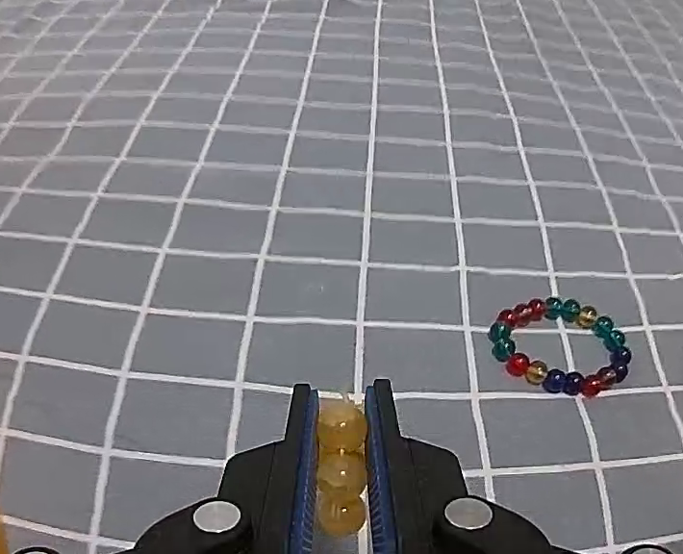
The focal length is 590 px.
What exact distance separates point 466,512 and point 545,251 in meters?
0.259

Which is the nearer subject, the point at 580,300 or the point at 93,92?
the point at 580,300

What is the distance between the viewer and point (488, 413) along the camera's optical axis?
9.51 inches

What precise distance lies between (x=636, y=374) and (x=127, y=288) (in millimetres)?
250

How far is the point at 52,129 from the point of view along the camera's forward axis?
0.356 meters

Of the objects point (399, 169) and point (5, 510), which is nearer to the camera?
point (5, 510)

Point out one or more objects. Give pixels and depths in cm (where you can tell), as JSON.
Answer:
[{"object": "yellow bead bracelet", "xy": [341, 465]}, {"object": "bedspread", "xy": [343, 66], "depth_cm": 43.2}]

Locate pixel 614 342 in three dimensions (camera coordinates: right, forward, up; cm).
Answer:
(13.4, 26.9, -3.3)

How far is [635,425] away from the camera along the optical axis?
23.9 centimetres

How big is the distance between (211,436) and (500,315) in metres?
0.144

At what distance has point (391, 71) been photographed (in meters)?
0.433

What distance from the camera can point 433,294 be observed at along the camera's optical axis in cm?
28.4

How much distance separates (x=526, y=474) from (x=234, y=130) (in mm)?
266

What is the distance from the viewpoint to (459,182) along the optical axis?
1.138 feet

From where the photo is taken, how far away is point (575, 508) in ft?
0.703

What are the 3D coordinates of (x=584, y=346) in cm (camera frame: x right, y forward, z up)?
(11.8, 27.1, -3.4)

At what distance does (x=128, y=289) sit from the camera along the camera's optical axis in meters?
0.271

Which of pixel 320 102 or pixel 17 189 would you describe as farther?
pixel 320 102
